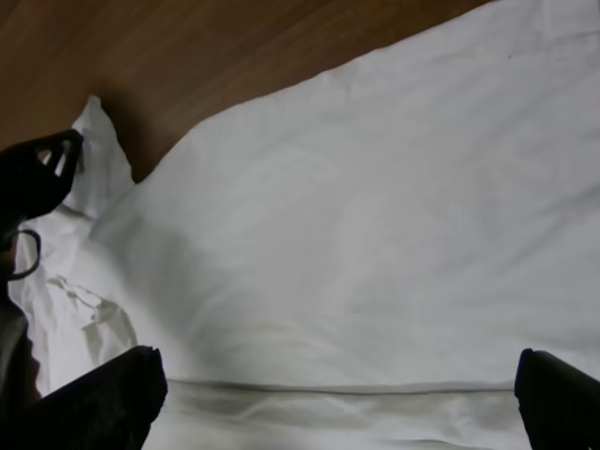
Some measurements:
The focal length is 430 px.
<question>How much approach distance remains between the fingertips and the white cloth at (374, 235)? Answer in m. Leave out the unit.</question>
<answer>0.205</answer>
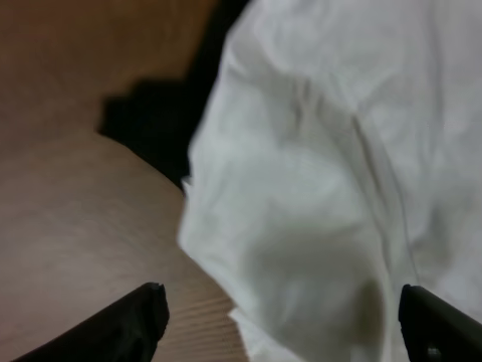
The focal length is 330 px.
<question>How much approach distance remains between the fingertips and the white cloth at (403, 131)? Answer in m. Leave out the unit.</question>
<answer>0.085</answer>
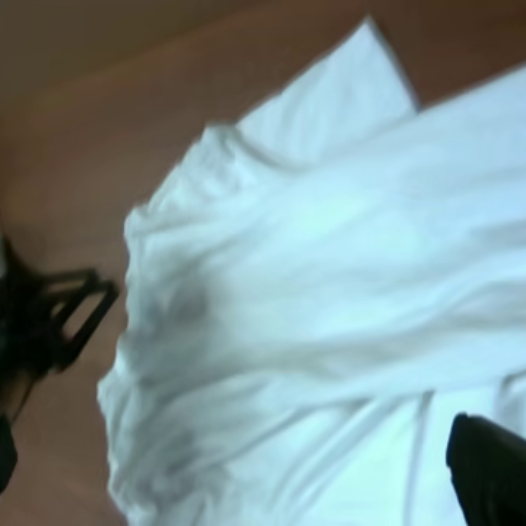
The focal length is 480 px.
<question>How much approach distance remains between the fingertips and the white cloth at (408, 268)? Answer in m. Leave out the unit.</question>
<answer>0.248</answer>
